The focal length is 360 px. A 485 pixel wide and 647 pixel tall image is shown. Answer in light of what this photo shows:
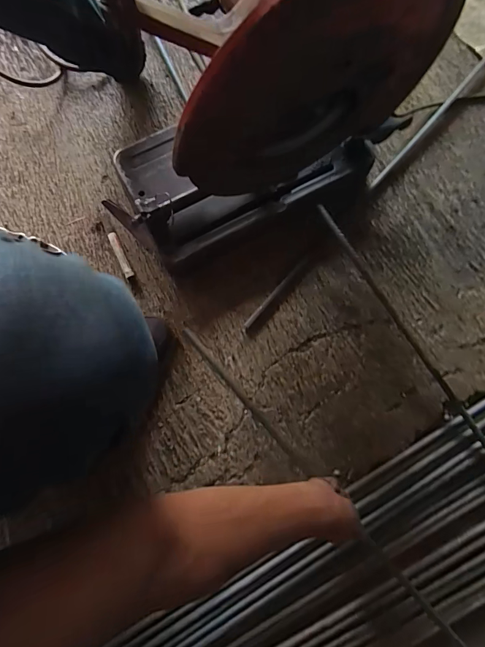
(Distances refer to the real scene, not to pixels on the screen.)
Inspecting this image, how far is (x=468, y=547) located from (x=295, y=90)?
30.91 inches

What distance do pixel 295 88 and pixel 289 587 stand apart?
2.417ft

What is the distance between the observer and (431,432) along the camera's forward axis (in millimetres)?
707

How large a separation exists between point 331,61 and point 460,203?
57.5 centimetres

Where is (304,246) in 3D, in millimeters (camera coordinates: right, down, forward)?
(117, -160, 704)

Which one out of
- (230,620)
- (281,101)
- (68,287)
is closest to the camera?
(68,287)

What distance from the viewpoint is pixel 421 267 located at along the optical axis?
740 millimetres

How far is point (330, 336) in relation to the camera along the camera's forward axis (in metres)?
0.707

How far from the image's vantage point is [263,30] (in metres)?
0.272

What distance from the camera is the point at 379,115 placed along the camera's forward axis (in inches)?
20.31

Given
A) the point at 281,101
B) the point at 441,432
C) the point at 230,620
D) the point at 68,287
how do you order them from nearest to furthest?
the point at 68,287
the point at 281,101
the point at 230,620
the point at 441,432

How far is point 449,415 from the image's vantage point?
71.1cm

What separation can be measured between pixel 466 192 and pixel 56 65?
0.938 meters

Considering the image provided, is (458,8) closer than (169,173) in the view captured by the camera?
Yes

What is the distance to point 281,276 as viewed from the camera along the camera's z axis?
0.723 metres

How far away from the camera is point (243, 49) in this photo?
283 millimetres

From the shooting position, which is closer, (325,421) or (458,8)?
(458,8)

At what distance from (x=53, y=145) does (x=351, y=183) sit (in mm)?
627

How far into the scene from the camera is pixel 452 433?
2.313 feet

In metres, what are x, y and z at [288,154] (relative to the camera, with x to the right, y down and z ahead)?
(0.066, -0.260, 0.517)

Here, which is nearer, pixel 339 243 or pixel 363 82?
pixel 363 82

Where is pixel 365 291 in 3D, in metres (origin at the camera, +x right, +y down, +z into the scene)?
(0.237, -0.072, 0.720)

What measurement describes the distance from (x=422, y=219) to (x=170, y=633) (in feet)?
2.859
